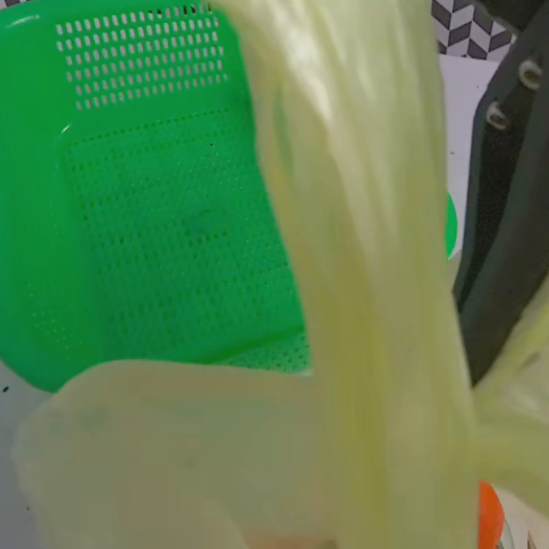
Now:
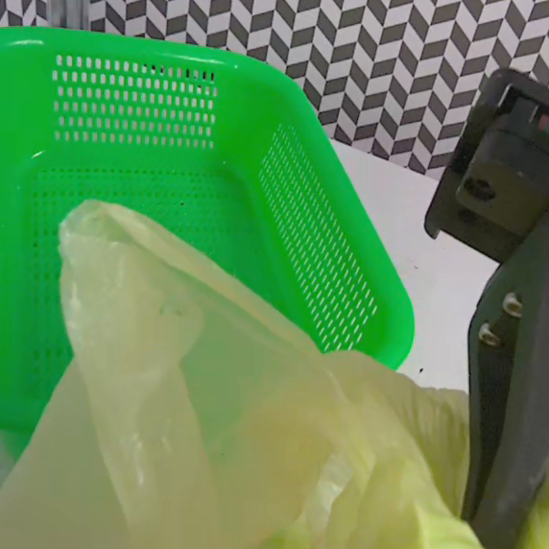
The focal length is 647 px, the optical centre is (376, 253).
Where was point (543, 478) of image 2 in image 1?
moved
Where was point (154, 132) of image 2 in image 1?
[169, 78]
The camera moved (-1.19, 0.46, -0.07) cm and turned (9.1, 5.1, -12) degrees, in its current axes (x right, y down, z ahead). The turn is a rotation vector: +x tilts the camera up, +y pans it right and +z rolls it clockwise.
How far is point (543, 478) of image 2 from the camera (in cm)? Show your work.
Same point in image 1: it moved, so can't triangulate
Depth by eye: about 12.4 cm
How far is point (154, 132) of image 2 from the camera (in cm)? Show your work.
Same point in image 1: (169, 78)
Lens distortion: small, but non-square pixels can throw off triangulation
Depth by eye: about 57.7 cm
